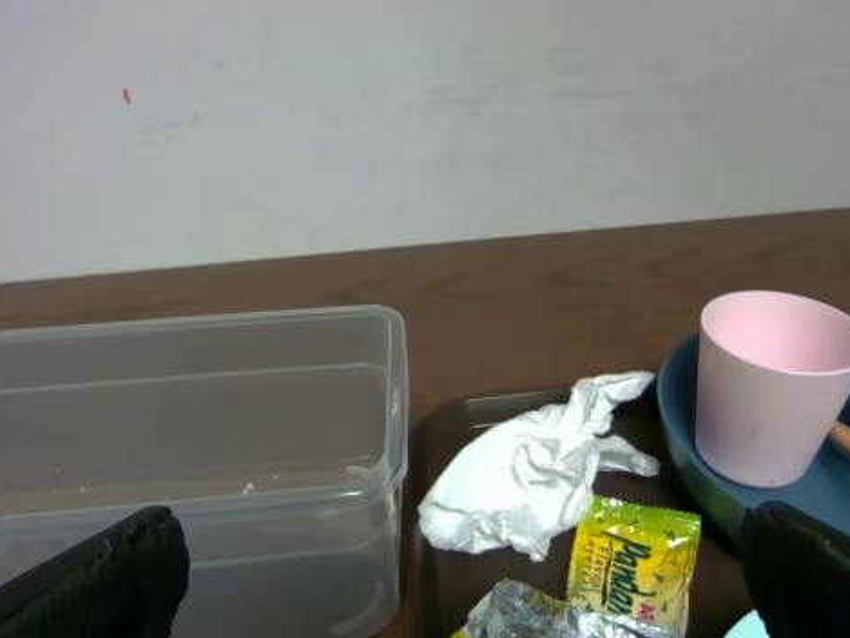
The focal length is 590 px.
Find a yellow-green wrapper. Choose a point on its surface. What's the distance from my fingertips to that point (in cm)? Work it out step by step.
Where the fingertips would meet: at (453, 535), depth ≈ 9.5 cm
Yellow-green wrapper: at (633, 550), depth ≈ 28.2 cm
Forward = object depth - fingertip depth = 28.2 - 9.5 = 18.7 cm
Right of the fingertips ≈ 8.5 cm
Down from the fingertips ≈ 7.4 cm
Total distance = √(forward² + right² + down²) = √(18.7² + 8.5² + 7.4²) = 21.8 cm
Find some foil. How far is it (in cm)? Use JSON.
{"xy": [521, 622], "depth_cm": 21.4}
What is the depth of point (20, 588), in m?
0.07
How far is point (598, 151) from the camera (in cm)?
59.4
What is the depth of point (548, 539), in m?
0.28
